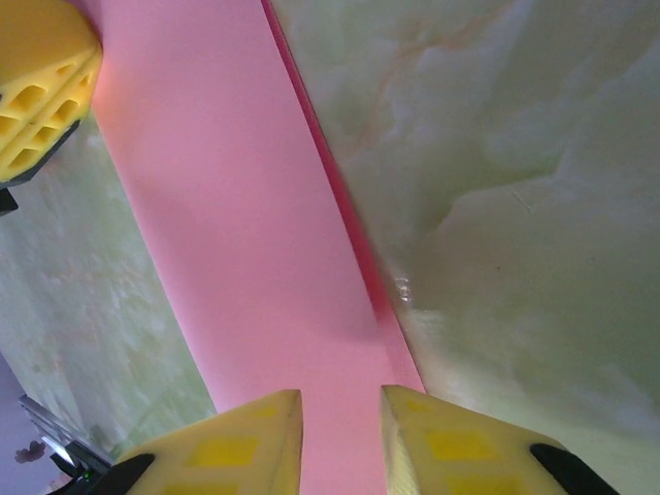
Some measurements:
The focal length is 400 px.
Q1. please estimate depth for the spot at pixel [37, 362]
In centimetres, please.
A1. 42.4

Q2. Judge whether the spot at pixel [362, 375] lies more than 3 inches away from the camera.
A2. Yes

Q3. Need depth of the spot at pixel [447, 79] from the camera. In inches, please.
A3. 2.9

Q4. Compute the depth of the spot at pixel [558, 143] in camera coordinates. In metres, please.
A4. 0.068

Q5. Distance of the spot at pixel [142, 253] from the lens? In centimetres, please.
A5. 17.6

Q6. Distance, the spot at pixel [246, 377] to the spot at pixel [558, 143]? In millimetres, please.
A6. 141

